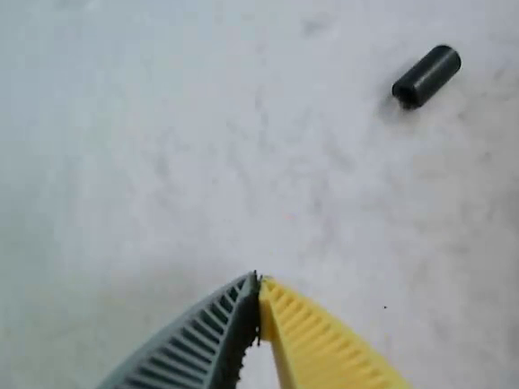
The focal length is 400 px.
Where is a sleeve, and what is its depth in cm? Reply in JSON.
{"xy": [426, 75], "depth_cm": 19.5}
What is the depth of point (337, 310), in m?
0.166
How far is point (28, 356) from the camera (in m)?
0.161
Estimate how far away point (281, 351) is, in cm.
10.0
